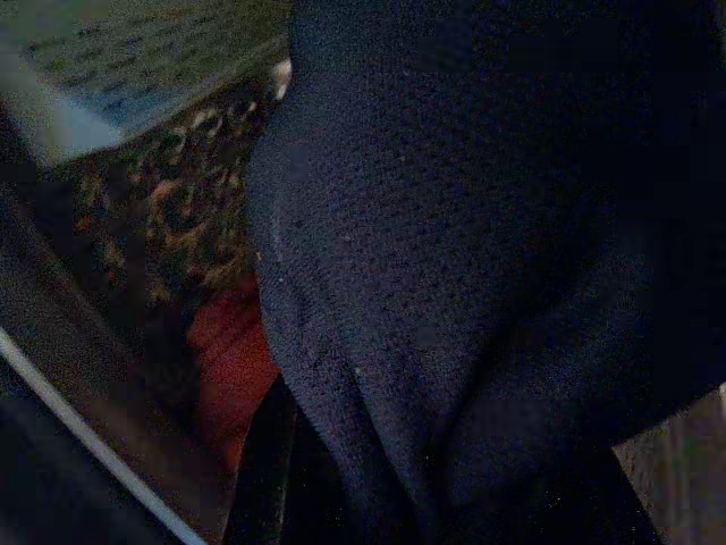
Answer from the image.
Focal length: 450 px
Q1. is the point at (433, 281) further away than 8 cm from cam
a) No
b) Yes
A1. a

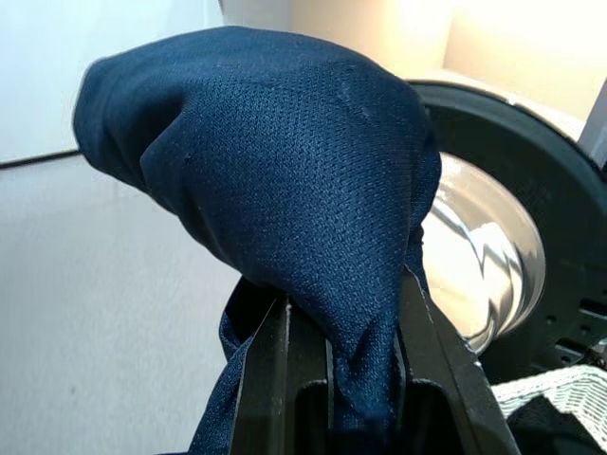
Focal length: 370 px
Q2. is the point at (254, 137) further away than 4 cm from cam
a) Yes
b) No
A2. a

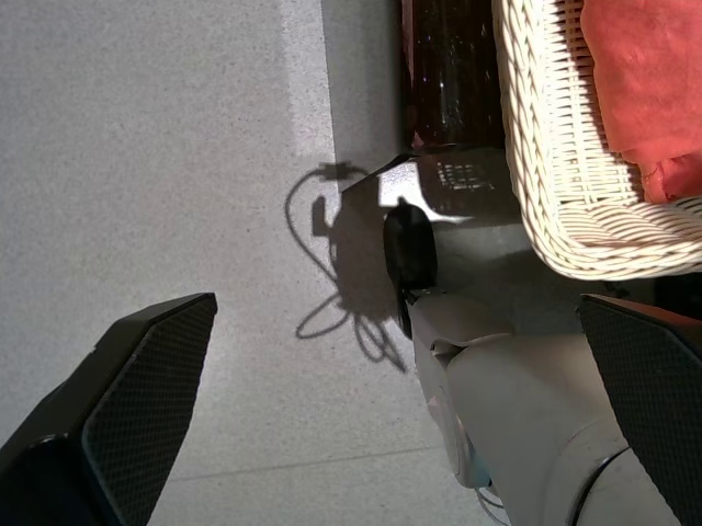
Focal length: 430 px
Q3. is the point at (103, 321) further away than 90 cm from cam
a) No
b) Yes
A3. a

